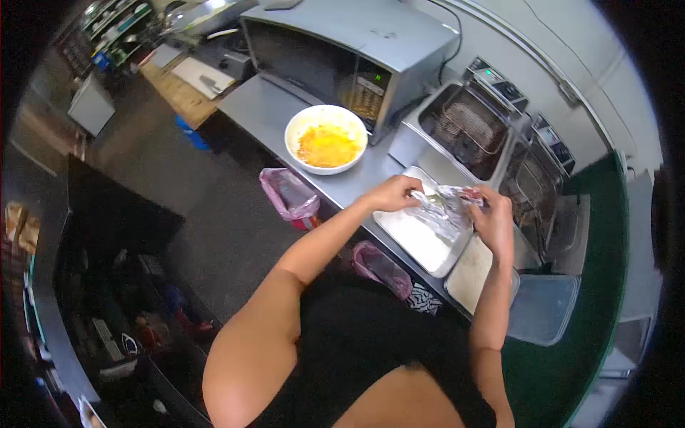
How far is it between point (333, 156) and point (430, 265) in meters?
0.38

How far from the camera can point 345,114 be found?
54.9cm

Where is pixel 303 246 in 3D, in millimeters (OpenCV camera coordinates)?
(-53, 43, 357)

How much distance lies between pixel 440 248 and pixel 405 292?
0.777 ft

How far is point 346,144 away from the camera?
580 millimetres

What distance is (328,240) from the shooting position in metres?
0.36

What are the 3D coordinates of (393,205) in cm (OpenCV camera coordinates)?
(10.6, -2.6, 38.9)

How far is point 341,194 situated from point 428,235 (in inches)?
9.96

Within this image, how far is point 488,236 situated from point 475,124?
0.47 metres

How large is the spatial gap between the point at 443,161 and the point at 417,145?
8.9 cm

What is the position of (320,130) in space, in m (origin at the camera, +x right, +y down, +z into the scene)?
(-0.042, -0.255, 0.589)

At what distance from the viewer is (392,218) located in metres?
0.51

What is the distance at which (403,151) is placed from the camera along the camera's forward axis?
587 mm

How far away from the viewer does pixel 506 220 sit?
0.827ft

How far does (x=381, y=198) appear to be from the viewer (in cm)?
38.0

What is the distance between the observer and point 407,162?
0.58 meters

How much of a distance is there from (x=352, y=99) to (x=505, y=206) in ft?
1.40

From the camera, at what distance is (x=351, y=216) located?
37.7 centimetres
